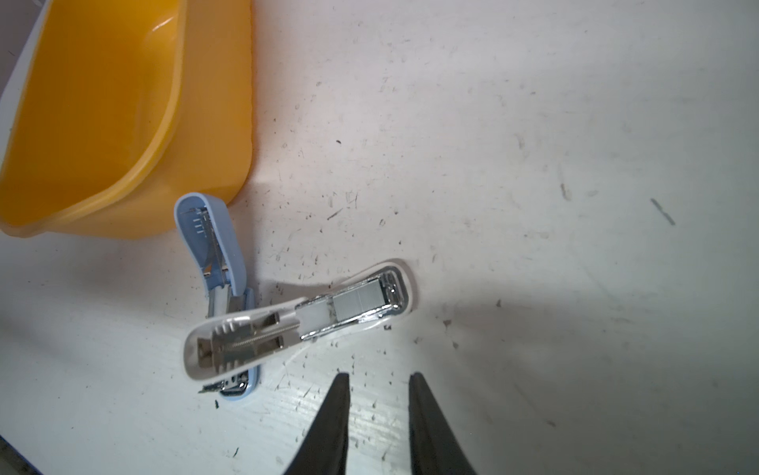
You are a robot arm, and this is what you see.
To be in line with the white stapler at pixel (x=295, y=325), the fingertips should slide 4.4 cm left.
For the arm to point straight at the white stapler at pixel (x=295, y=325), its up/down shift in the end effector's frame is 2.2 cm down.
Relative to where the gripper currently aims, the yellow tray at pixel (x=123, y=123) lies 23.1 cm left and 6.1 cm up.
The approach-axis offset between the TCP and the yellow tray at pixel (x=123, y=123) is 20.2 cm.
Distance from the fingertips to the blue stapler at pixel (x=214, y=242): 12.5 cm.
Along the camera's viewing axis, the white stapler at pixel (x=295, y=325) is 14.8 cm out.
